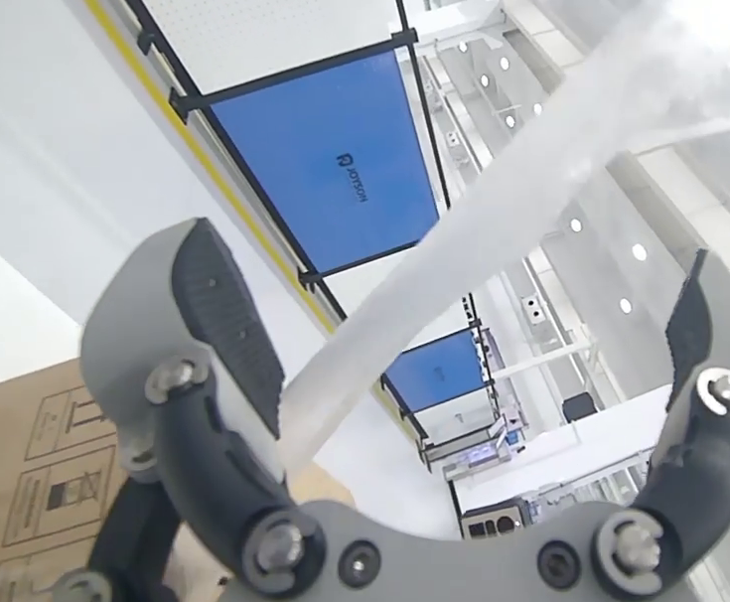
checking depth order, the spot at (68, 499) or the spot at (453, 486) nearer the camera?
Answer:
The spot at (68, 499).
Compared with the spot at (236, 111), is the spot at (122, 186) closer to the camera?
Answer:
Yes.
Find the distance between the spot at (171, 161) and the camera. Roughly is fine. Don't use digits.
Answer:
Two hundred six centimetres.
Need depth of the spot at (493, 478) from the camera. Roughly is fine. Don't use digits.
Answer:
Five hundred thirty-five centimetres.
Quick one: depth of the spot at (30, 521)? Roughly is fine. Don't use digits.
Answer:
Twenty-three centimetres.
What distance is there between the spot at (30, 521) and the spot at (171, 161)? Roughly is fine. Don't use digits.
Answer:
Two hundred six centimetres.
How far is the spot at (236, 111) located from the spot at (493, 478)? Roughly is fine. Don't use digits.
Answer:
Four hundred sixty-five centimetres.
